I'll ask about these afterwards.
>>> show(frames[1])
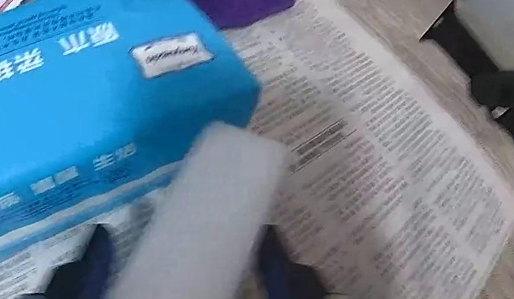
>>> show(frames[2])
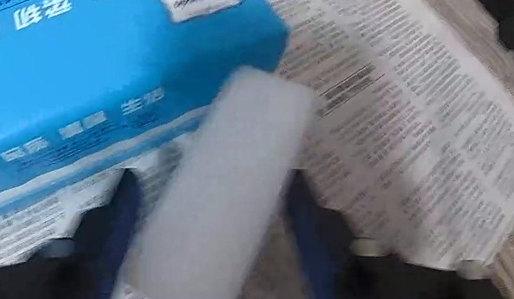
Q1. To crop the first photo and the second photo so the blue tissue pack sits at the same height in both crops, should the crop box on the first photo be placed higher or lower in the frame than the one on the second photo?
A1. lower

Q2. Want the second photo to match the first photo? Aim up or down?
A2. up

